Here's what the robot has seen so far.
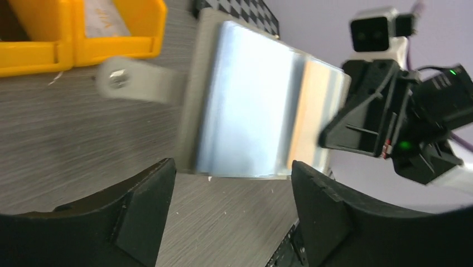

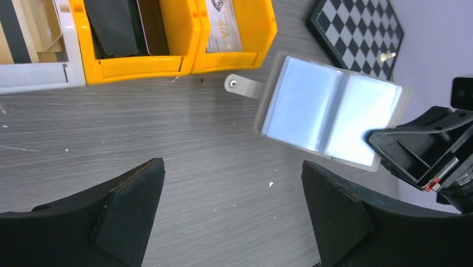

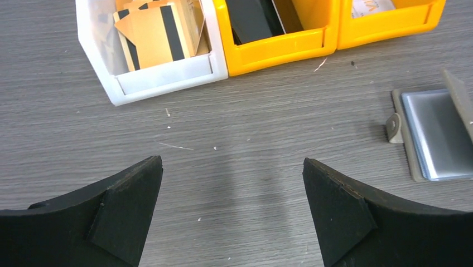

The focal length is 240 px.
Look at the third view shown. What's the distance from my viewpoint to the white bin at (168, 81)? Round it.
It's roughly 24 cm from the lens.

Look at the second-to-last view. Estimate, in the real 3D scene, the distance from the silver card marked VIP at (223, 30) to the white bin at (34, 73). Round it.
It's about 24 cm.

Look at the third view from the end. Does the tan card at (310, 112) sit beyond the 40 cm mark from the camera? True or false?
false

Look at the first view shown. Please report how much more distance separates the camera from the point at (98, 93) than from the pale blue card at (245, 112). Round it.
Around 13 cm deeper.

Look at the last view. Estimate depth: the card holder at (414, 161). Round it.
It's roughly 25 cm from the lens.

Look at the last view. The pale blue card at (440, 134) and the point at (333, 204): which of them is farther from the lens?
The pale blue card at (440, 134) is further away.

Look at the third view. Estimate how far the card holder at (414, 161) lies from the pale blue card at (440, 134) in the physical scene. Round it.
Looks like 4 cm.

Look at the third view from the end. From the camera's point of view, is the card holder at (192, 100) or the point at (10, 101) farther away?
The point at (10, 101) is farther.

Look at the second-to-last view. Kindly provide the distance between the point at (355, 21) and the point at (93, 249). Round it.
It comes to 65 cm.

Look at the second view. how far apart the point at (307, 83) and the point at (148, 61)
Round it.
Looks like 18 cm.

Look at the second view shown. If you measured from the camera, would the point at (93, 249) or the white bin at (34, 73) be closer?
The point at (93, 249) is closest.

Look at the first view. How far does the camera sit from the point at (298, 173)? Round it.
The depth is 13 cm.

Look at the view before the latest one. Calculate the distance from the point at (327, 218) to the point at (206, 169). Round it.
About 27 cm apart.

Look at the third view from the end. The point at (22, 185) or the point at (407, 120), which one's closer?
The point at (22, 185) is closer to the camera.

